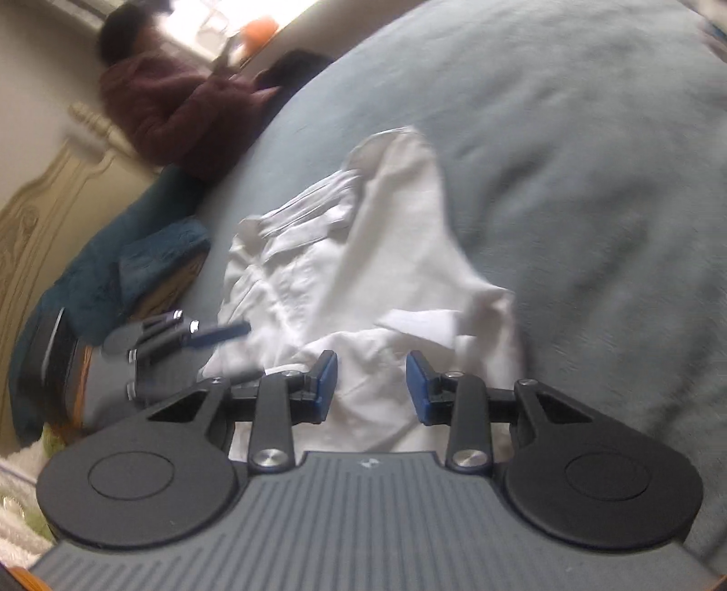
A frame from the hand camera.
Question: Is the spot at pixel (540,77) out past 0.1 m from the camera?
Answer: Yep

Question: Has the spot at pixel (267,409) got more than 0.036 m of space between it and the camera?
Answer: Yep

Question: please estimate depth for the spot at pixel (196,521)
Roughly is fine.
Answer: 0.04 m

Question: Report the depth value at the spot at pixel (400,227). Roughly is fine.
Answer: 0.28 m

